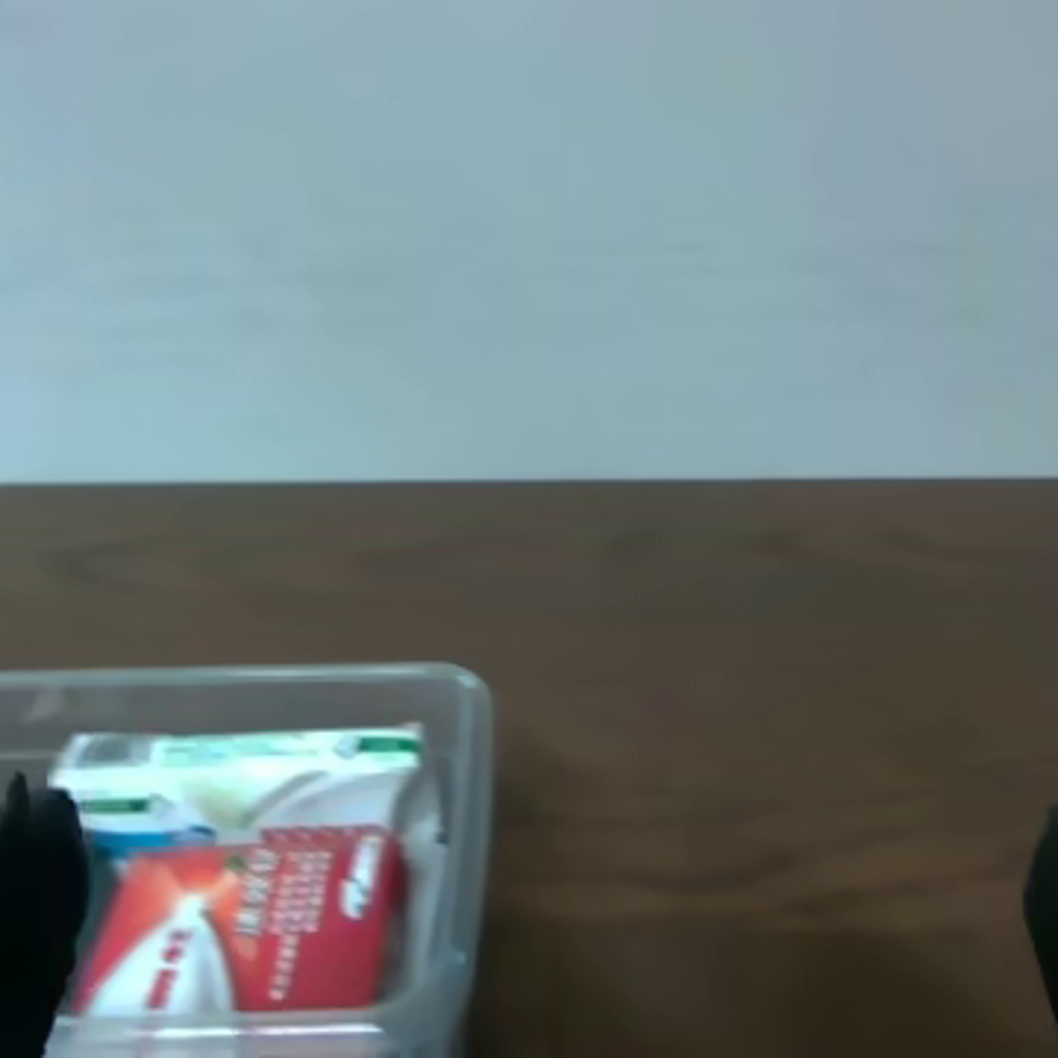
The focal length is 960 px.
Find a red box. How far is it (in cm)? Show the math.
Pixel: (248, 927)
Endpoints: (103, 928), (394, 915)
Apparent size = √((394 − 103)² + (928 − 915)²) = 291 px
Real size ≈ 8.6 cm
Depth = focal length × real size / apparent size = 960 × 8.6 / 291 = 28.4 cm
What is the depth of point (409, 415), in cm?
62.3
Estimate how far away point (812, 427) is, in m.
0.619
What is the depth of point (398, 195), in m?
0.554
